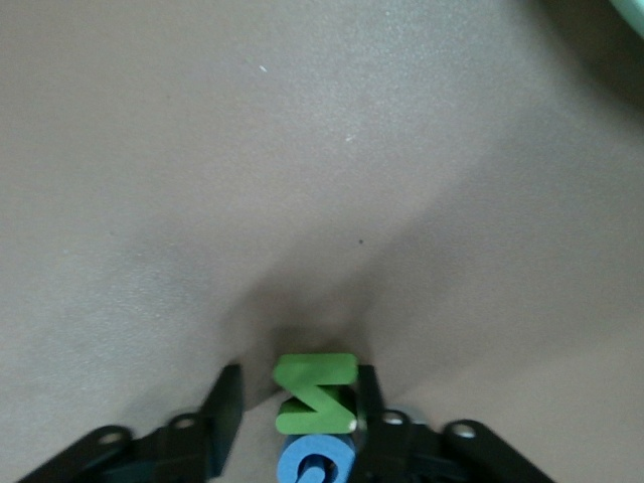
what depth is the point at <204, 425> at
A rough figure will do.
Approximately 12 cm
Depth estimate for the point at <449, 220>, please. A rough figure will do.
Approximately 15 cm
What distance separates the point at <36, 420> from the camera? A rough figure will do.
Approximately 16 cm
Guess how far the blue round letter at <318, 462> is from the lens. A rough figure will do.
Approximately 16 cm
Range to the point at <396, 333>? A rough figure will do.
Approximately 15 cm
